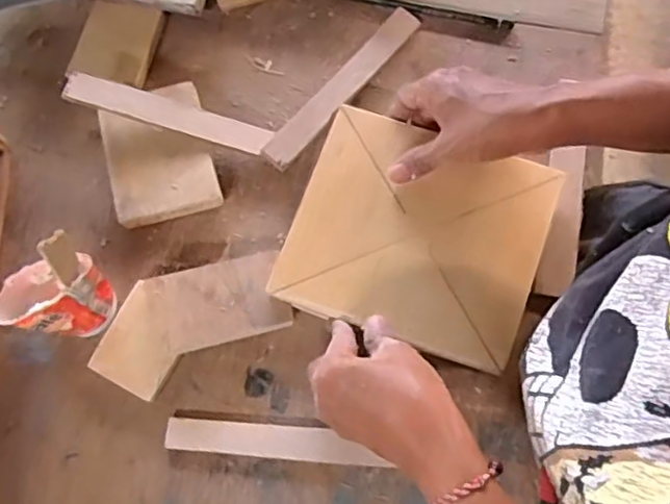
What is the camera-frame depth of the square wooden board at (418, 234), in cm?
43.2
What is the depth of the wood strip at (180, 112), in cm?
47.3
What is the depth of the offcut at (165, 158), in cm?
48.7
